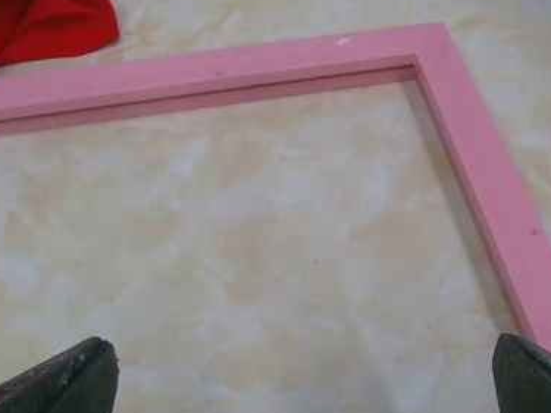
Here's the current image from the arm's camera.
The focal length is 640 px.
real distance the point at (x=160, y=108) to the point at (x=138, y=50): 0.047m
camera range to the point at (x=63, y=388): 0.118m
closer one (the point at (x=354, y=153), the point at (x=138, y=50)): the point at (x=354, y=153)
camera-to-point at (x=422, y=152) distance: 0.283m
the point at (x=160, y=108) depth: 0.305m
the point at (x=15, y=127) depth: 0.303m
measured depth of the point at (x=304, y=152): 0.287m
